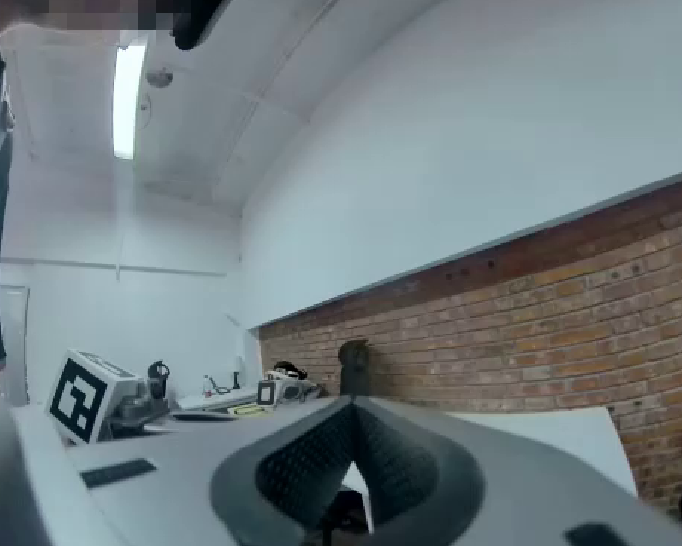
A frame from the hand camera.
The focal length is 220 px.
The image puts point (383, 407) at a depth of 87 millimetres.
With point (398, 420) set to zero depth, point (189, 324) sits at 1997 millimetres.
Point (559, 195) lies at roughly 529 millimetres from the camera.
Point (552, 284) has a depth from the camera of 617 millimetres.
The camera is separated from point (534, 290) by 664 millimetres.
